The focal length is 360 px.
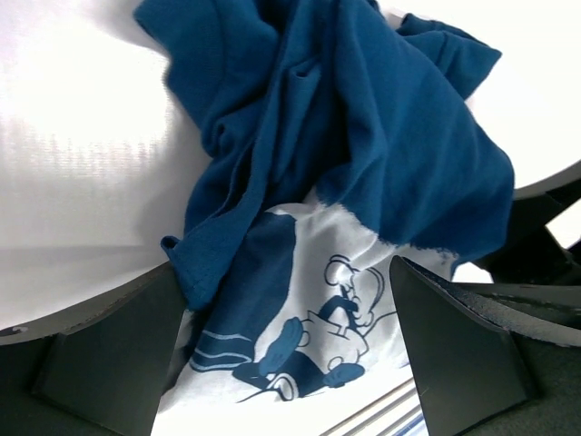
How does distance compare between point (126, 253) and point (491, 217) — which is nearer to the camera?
point (126, 253)

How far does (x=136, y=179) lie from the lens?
5.49 inches

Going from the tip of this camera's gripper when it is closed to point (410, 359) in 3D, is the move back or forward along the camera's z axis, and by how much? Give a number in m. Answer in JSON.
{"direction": "back", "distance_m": 0.026}

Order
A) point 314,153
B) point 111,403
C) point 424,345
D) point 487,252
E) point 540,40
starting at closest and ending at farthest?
point 111,403 < point 424,345 < point 314,153 < point 487,252 < point 540,40

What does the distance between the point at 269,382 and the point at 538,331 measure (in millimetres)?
135

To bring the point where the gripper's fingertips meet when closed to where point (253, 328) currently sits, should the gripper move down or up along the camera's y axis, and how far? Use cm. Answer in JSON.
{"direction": "down", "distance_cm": 3.0}

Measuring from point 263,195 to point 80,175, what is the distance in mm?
66

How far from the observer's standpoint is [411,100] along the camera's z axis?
0.153 meters

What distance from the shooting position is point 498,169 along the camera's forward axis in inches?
7.55

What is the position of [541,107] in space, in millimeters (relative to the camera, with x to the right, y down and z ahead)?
(268, -118, 353)

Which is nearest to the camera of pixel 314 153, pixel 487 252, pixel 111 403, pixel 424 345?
pixel 111 403

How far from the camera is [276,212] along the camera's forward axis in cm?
14.3

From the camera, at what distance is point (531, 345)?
6.0cm

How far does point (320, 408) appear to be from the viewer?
259 millimetres

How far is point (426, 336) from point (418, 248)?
8.6cm

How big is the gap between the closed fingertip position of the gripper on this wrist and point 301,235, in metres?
0.018

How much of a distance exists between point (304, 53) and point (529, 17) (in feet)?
0.919

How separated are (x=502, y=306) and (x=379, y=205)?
0.076 m

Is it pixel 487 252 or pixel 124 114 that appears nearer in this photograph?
pixel 124 114

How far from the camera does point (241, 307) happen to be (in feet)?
0.494

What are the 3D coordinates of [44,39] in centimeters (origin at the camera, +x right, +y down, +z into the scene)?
(-7.3, -5.7, 11.2)

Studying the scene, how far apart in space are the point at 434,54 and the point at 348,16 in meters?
0.079

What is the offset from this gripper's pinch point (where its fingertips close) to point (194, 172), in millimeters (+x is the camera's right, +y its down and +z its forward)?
(-35, -39, 3)

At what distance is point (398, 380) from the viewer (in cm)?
32.0

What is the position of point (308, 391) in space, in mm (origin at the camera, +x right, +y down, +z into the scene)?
(15, 89, 188)

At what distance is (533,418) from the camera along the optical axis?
0.207 ft
